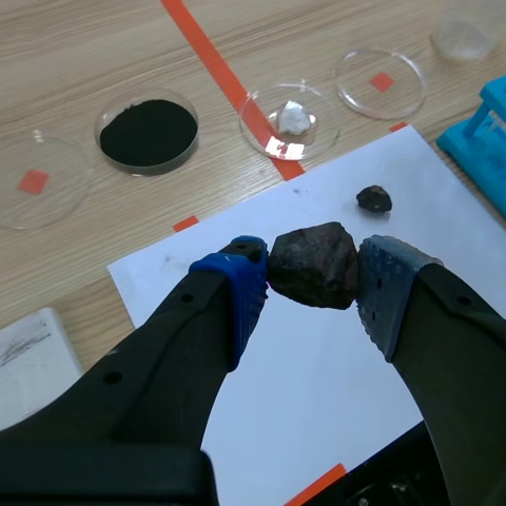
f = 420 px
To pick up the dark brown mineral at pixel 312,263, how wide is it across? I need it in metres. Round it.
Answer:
About 0.03 m
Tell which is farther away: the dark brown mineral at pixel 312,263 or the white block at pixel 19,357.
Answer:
The white block
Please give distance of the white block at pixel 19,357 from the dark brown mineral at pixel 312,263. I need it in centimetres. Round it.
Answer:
About 23 cm
